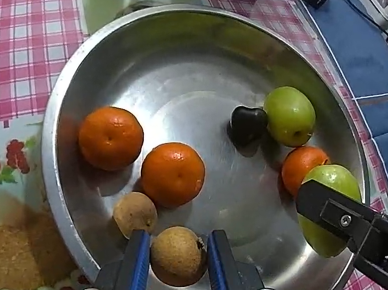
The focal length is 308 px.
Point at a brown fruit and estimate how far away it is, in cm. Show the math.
Location: (134, 214)
Edges: (116, 226), (154, 205)
Apparent size = √((154 − 116)² + (226 − 205)²) = 43 px
Real size ≈ 2.3 cm
Depth = focal length × real size ÷ apparent size = 308 × 2.3 ÷ 43 = 16.5 cm
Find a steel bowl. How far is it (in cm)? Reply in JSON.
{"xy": [120, 46], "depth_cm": 18.7}
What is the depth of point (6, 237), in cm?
15.0
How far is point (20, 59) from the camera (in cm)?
18.7
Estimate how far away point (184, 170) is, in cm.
16.2
